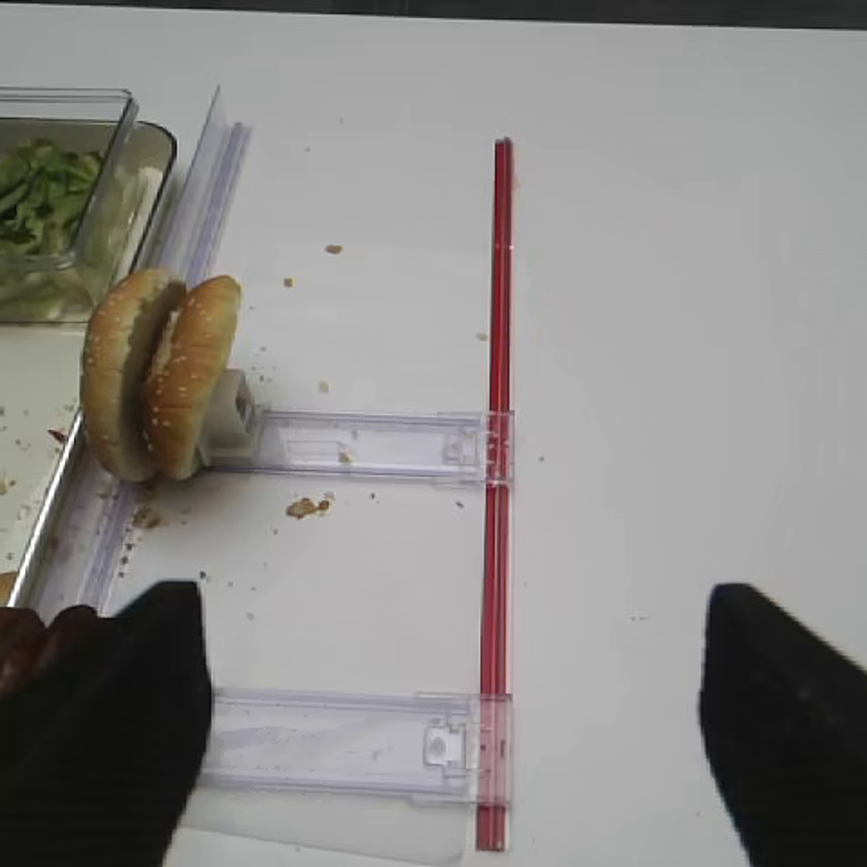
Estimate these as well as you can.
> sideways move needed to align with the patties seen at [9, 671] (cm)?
left: 14 cm
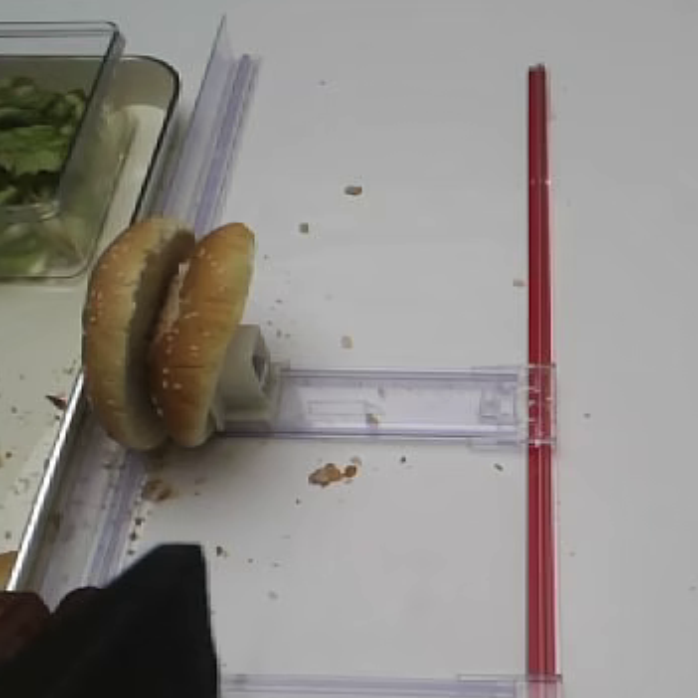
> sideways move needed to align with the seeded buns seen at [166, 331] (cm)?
left: 11 cm
